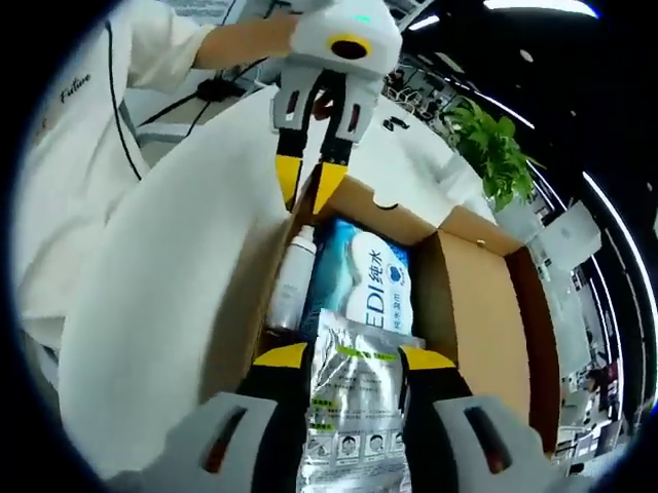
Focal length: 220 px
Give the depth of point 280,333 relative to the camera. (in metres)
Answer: Roughly 0.151 m.
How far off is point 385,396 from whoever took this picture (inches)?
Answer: Around 5.0 in.
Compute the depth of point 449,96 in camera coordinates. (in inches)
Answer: Close to 150.6 in.
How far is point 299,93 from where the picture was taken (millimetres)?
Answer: Roughly 134 mm from the viewpoint.
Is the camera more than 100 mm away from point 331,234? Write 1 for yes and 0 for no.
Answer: 1
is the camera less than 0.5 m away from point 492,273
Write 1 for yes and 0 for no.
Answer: 1
